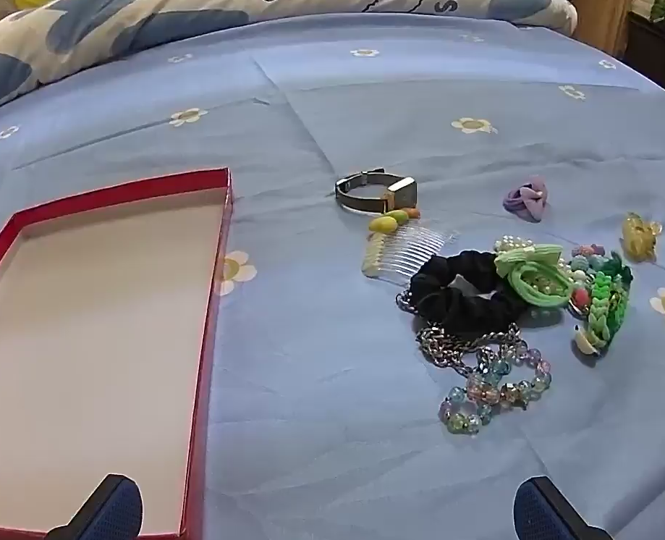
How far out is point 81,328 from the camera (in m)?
0.255

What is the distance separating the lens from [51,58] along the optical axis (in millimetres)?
698

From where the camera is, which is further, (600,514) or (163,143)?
(163,143)

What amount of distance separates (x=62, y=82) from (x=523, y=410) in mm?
932

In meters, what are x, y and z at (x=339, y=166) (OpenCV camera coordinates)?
(0.006, -0.093, 0.395)

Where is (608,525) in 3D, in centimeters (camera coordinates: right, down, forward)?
(12.7, 10.8, 14.8)

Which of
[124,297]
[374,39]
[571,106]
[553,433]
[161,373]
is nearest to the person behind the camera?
[553,433]

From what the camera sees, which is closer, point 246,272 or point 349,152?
point 246,272

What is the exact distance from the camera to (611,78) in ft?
2.407

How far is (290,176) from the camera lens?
1.260ft

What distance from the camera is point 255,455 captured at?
0.189 m

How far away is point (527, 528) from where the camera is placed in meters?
0.091

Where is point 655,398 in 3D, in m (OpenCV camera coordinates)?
(0.188, 0.064, 0.201)

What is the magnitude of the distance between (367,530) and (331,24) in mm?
912

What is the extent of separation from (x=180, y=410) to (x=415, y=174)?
11.06 inches

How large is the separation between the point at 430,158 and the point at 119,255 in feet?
0.939

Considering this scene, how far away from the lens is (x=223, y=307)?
0.871 feet

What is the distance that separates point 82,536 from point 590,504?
19.8 cm

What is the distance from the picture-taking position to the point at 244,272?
11.44 inches

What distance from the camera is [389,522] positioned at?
16.2cm

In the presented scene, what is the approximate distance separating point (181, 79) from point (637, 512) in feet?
2.374

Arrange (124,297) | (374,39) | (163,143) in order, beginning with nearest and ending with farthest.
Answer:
(124,297) → (163,143) → (374,39)

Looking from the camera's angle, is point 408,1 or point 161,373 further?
point 408,1
